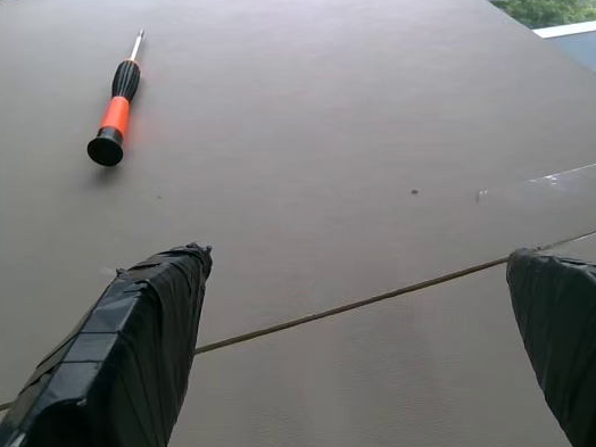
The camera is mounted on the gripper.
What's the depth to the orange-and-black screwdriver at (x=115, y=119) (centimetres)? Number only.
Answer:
25.3
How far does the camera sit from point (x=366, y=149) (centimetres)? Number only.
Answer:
23.4
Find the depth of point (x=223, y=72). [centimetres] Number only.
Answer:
31.4
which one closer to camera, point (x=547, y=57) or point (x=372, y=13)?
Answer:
point (x=547, y=57)
